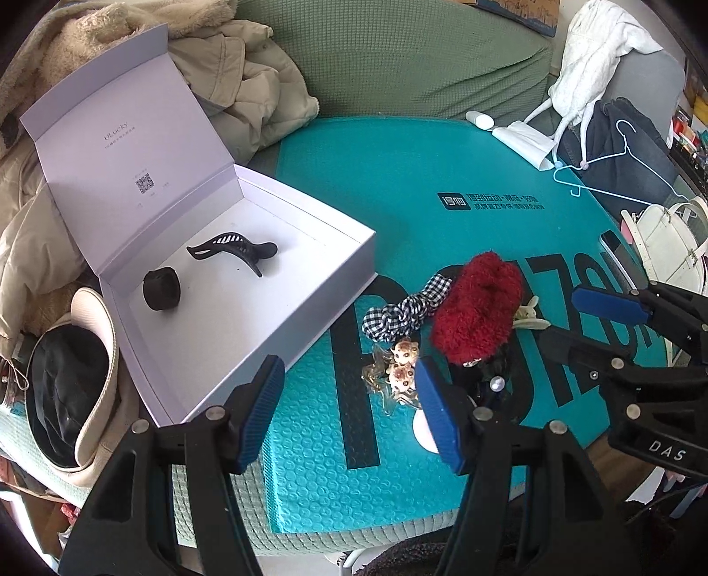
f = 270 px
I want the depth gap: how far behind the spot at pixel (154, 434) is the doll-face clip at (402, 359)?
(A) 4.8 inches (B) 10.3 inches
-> A
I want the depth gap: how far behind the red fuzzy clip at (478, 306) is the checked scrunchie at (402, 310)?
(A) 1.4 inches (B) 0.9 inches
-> A
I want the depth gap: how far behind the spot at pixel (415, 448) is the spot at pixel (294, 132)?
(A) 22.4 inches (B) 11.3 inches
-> B
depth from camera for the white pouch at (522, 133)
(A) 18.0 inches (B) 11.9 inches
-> A
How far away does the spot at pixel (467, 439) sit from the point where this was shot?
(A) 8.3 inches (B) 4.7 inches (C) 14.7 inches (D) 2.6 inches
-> D
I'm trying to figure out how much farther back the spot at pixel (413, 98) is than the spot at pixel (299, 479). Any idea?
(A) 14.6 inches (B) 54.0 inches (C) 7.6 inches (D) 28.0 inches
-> A
